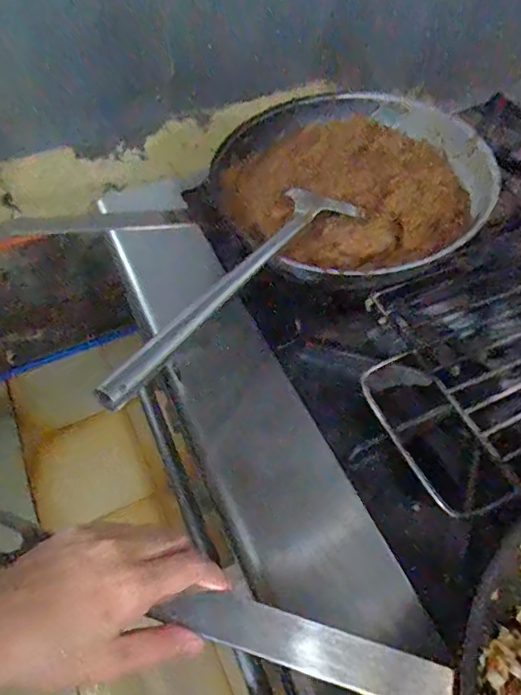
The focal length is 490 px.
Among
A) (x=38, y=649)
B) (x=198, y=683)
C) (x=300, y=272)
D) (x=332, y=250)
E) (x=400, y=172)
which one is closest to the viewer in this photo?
(x=38, y=649)

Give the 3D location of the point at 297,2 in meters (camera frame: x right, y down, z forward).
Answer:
(0.042, -0.390, 0.557)

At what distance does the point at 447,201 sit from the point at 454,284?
100 mm

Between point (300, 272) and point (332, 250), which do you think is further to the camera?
point (332, 250)

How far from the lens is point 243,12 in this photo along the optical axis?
0.49 metres

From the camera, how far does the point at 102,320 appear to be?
513 millimetres

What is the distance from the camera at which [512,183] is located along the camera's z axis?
66.4 centimetres

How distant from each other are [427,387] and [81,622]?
1.140 ft

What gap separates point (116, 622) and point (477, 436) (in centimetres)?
32.8

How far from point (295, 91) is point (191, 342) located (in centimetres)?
38.3

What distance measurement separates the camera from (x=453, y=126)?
588 millimetres

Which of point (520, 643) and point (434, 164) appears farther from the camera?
point (434, 164)

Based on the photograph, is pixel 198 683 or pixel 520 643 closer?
pixel 520 643

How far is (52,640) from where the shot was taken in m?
0.21

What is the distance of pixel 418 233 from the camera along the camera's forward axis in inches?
21.31

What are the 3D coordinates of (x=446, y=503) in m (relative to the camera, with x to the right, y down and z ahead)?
(0.153, 0.128, 0.405)

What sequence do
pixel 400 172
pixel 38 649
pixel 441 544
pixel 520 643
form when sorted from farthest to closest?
1. pixel 400 172
2. pixel 441 544
3. pixel 520 643
4. pixel 38 649

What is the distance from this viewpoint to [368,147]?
1.949ft

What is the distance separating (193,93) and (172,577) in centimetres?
43.3

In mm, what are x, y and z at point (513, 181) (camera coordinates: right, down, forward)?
(342, -223, 665)

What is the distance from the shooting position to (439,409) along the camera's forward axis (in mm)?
448

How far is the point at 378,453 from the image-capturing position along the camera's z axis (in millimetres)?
440

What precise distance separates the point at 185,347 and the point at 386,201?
28.7 centimetres
